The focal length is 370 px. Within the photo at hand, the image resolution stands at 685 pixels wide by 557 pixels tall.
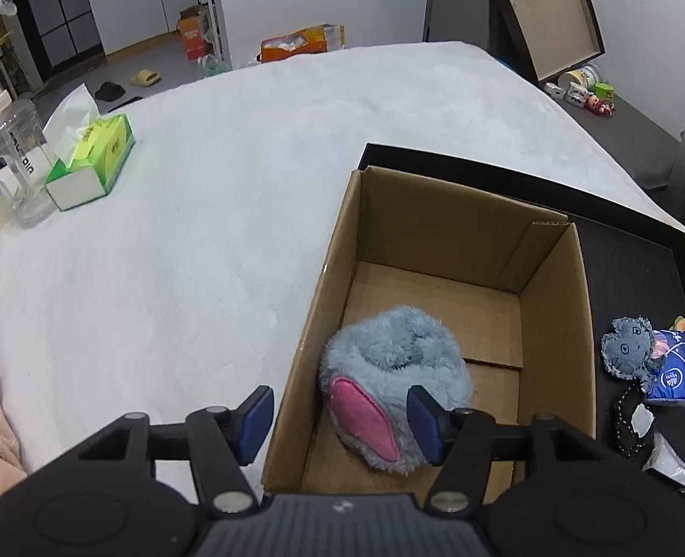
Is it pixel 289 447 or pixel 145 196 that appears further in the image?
pixel 145 196

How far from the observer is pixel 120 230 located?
1.196ft

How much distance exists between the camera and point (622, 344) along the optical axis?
253mm

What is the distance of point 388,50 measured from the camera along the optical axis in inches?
24.27

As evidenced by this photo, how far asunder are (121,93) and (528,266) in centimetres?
207.7

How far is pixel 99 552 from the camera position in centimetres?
3.6

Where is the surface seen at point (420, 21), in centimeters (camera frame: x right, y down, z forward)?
(36.7, -123.5, 142.5)

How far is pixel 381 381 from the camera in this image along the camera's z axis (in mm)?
176

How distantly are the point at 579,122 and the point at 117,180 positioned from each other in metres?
0.799

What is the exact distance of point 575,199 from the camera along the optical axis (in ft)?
1.119

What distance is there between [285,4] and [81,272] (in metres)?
1.386

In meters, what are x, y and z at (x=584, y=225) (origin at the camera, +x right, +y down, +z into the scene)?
(0.271, -0.064, 0.348)

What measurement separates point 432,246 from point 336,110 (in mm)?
308

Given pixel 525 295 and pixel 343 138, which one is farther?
pixel 343 138

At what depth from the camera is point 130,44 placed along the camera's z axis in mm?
1878

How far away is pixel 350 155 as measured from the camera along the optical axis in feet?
1.375

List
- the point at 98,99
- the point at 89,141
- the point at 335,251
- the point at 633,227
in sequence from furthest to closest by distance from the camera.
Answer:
the point at 98,99 > the point at 89,141 > the point at 633,227 > the point at 335,251

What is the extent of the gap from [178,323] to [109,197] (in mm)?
247

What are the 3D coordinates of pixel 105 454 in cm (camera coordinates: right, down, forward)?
(-6.0, 4.3, 7.1)

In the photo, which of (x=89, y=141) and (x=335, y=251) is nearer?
(x=335, y=251)

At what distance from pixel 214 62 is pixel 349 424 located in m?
1.483

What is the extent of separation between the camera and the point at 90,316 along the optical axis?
296 mm

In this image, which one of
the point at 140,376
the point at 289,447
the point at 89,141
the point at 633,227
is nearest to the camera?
the point at 289,447
